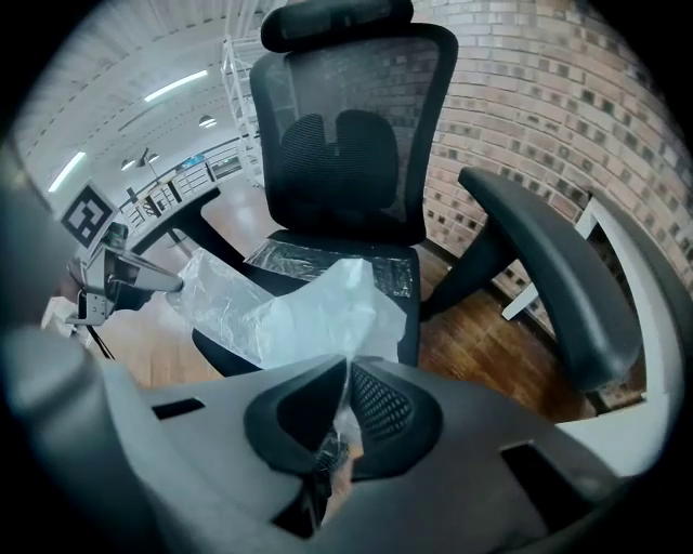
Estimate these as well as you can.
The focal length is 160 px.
the surface at (213, 210) distance from viewpoint: 2.2 m
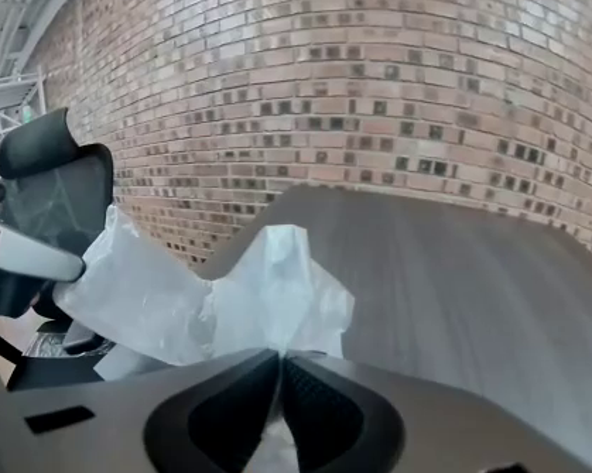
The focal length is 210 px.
the surface at (212, 199) distance from viewpoint: 1.0 m
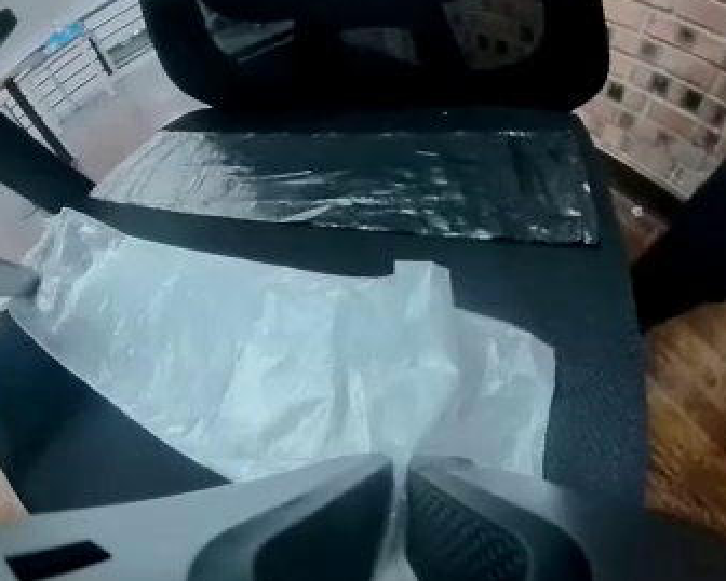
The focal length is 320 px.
the surface at (465, 188) distance from viewpoint: 0.2 m
